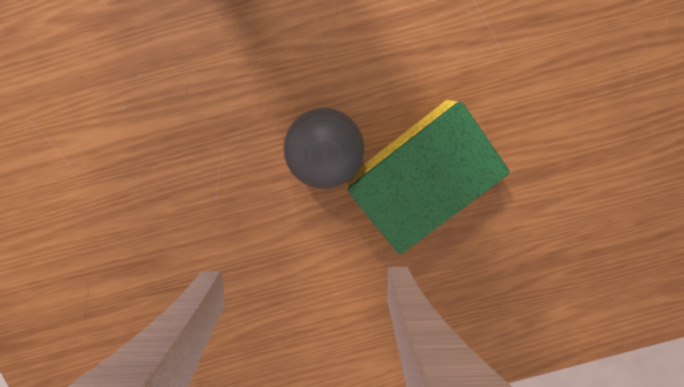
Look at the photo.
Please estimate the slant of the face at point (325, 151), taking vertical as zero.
83 deg.

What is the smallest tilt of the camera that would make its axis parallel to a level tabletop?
75 deg.

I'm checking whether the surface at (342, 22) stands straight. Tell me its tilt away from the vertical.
90 deg.

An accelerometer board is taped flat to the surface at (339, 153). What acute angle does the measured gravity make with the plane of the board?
69 deg.

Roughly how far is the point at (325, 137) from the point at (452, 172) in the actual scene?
9.8 centimeters.

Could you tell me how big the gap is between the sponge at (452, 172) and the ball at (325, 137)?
0.4 centimeters.

